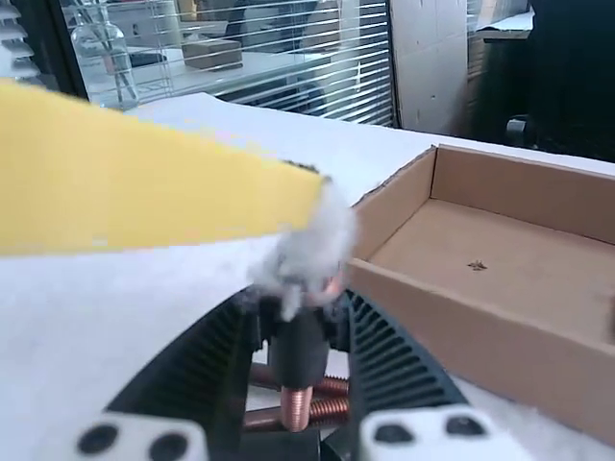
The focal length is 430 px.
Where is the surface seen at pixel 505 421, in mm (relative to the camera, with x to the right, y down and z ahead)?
(75, 77, 175)

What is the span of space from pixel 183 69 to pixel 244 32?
0.624ft

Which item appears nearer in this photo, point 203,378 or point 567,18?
point 203,378

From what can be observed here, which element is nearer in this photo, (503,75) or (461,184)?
(461,184)

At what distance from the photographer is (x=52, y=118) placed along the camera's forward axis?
0.062m

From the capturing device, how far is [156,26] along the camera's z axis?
88.3cm

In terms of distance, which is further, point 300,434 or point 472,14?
point 472,14

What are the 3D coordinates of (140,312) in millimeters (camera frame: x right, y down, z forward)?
(-104, 48, 254)

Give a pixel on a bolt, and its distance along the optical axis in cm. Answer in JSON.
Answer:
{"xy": [295, 403], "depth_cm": 13.4}

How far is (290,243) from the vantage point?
112 millimetres

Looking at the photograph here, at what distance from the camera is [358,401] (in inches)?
3.33

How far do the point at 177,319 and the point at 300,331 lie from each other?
149 millimetres

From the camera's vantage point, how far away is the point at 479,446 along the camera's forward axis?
7.1 cm

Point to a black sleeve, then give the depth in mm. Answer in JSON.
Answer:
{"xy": [299, 358], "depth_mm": 123}

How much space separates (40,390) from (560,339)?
22.9 cm

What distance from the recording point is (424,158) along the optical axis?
305 mm

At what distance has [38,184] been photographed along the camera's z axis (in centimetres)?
6.2

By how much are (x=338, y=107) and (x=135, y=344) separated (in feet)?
3.277

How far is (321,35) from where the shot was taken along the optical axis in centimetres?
110.8
